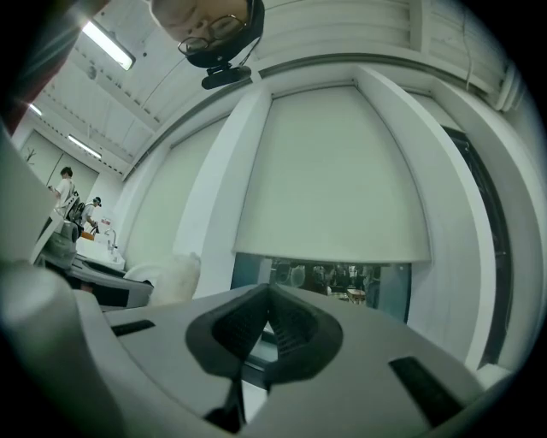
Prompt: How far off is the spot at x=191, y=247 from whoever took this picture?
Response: 433mm

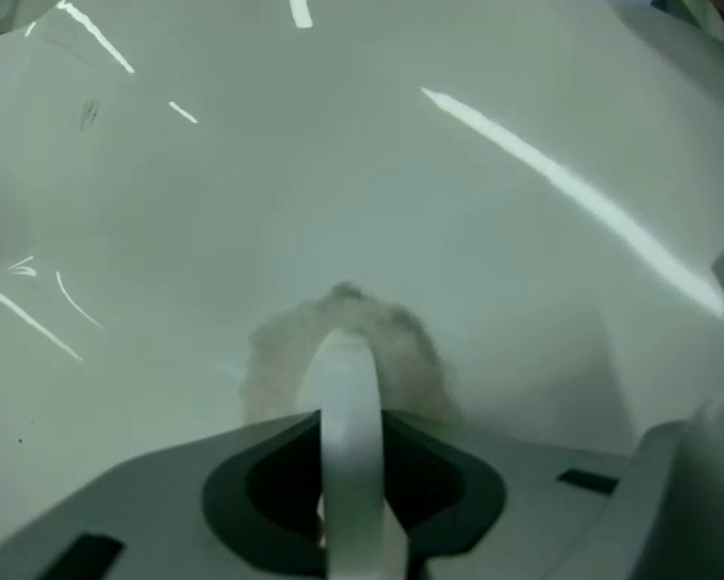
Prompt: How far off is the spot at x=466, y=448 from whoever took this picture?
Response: 56mm

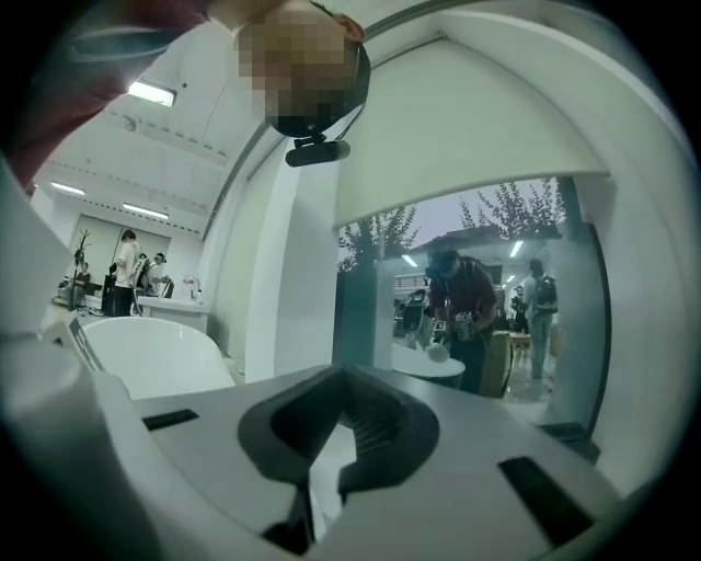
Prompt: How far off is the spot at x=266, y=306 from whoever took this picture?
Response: 418mm

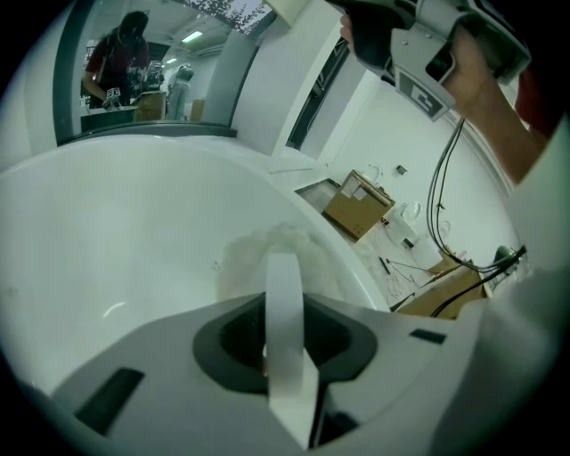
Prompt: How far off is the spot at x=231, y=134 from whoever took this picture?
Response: 663mm

